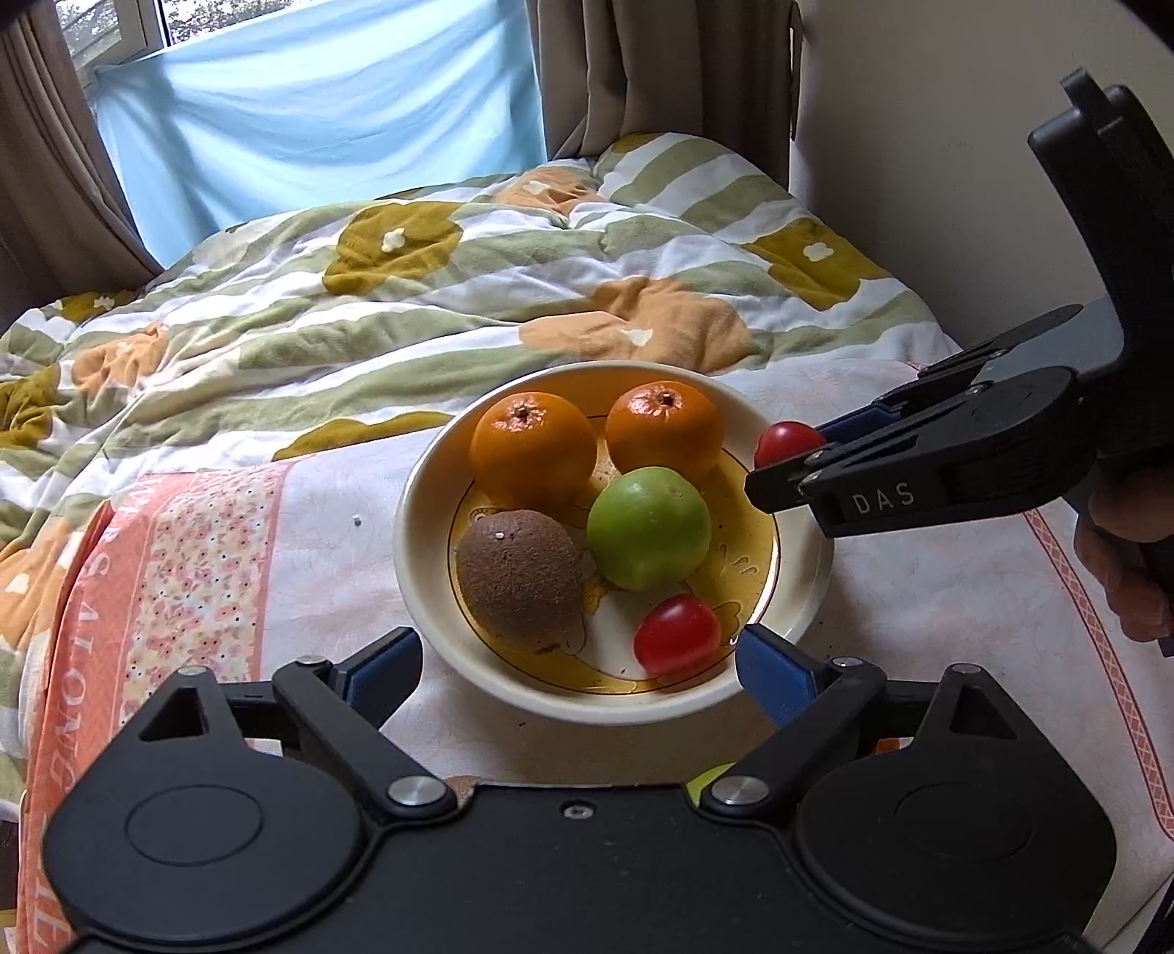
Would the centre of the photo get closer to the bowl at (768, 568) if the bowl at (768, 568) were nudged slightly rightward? No.
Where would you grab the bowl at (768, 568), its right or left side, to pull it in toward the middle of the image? Left.
